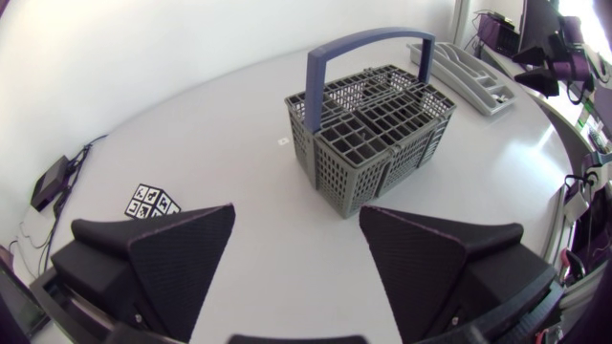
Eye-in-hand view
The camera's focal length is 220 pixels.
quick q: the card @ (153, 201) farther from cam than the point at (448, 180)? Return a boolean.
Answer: false
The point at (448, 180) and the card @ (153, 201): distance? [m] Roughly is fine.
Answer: 0.48
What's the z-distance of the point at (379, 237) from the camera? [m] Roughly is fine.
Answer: 0.09
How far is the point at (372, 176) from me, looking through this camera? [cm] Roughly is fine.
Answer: 24
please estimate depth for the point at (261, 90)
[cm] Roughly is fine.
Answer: 54
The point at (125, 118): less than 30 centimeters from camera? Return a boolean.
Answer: false
